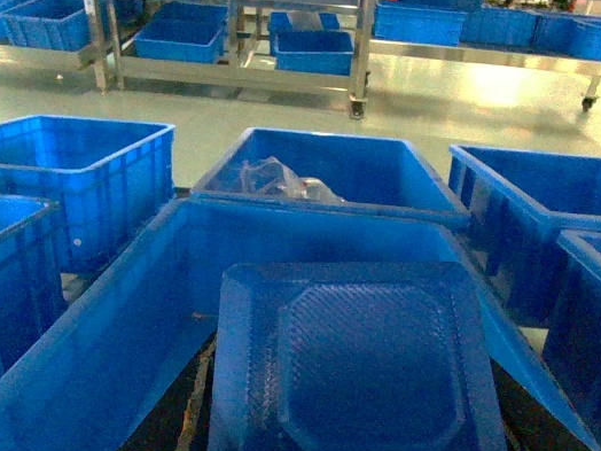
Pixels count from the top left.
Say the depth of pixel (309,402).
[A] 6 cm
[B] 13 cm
[A]
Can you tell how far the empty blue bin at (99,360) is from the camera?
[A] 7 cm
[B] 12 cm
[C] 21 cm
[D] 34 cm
[D]
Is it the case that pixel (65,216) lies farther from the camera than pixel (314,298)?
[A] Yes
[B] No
[A]
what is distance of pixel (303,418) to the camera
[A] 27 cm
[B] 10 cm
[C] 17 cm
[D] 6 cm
[D]
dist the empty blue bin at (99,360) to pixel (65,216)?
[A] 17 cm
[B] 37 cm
[B]
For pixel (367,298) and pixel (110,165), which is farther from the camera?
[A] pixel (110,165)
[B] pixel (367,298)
[A]
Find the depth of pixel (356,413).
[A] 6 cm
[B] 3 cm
[A]
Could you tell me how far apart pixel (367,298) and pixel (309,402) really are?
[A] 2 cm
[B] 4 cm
[A]
